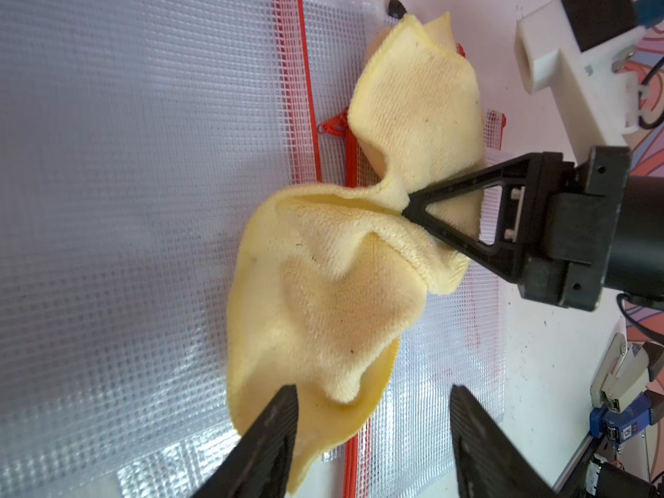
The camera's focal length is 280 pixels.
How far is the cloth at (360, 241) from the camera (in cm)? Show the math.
Real size ~ 21.4 cm
Edge pixels: (235, 428), (474, 73)
Size in the image = sqrt((474 - 235)**2 + (428 - 73)**2) = 428 px
Distance from the camera = focal length * real size / size in the image = 280 * 21.4 / 428 = 14.0 cm
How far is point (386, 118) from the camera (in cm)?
15.7
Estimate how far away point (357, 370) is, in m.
0.14
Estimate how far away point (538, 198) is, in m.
0.14
